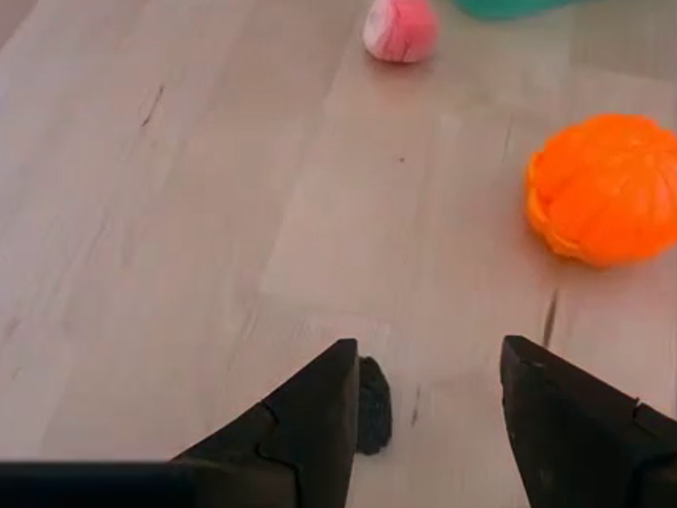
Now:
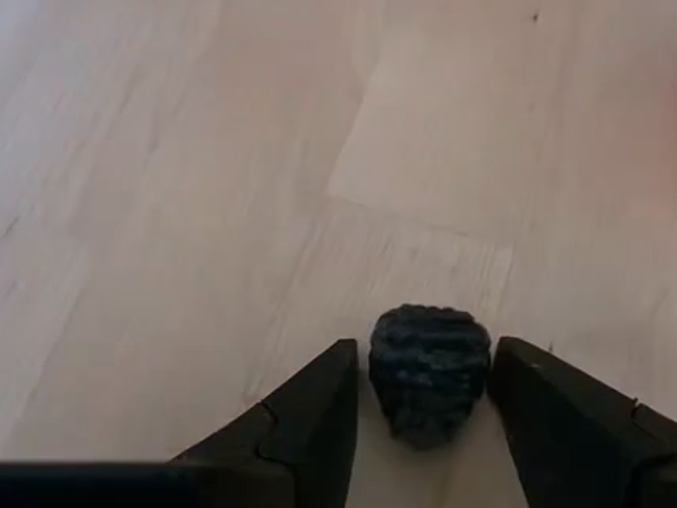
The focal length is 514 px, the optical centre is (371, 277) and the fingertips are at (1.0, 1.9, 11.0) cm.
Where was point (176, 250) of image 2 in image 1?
[146, 337]
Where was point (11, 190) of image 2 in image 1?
[12, 298]
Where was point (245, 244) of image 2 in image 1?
[198, 330]
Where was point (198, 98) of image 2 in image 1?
[160, 225]
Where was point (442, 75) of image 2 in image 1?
[339, 204]
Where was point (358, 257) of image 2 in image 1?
[282, 335]
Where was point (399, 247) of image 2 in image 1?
[312, 326]
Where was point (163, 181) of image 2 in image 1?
[134, 287]
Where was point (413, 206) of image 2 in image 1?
[321, 297]
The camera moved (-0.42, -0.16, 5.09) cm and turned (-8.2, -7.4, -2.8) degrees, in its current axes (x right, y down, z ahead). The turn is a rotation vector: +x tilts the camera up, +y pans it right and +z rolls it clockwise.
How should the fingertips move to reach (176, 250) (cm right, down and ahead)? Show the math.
Match in image 1: (146, 337)
Lens distortion: small
With the camera's turn undone = (146, 337) rotated by (8.2, 7.4, 2.8) degrees = (221, 253)
Parallax in x = 221 − 176 = 45 px
Pixels from centre = 221 − 371 = -150 px
Depth = (focal length × move right − pixels from centre × move ahead) / parallax = (514 × (-0.42) − (-150) × 5.09) / 45 = (-215.88 − (-763.5)) / 45 = 547.62 / 45 = 12.2 cm
Right of the camera = (x − centre x) × depth / focal length = (176 − 371) × 12.2 / 514 = -4.6 cm
Down from the camera = (y − centre y) × depth / focal length = (250 − 277) × 12.2 / 514 = -0.6 cm
From the fingertips = (right, down, depth) − fingertips = (-4.6, -0.6, 12.2) − (1.0, 1.9, 11.0) = (-5.6, -2.5, 1.2) cm
Would closing now pinch that exact spot? no
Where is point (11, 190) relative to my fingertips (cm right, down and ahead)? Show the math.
Match in image 1: (12, 298)
Lens distortion: small
With the camera's turn undone = (12, 298) rotated by (8.2, 7.4, 2.8) degrees = (102, 211)
Parallax in x = 102 − 11 = 91 px
Pixels from centre = 102 − 371 = -269 px
Depth = (focal length × move right − pixels from centre × move ahead) / parallax = (514 × (-0.42) − (-269) × 5.09) / 91 = (-215.88 − (-1369.21)) / 91 = 1153.33 / 91 = 12.7 cm
Right of the camera = (x − centre x) × depth / focal length = (11 − 371) × 12.7 / 514 = -8.9 cm
Down from the camera = (y − centre y) × depth / focal length = (190 − 277) × 12.7 / 514 = -2.1 cm
From the fingertips = (right, down, depth) − fingertips = (-8.9, -2.1, 12.7) − (1.0, 1.9, 11.0) = (-9.9, -4.0, 1.7) cm
Would closing now pinch that exact spot? no
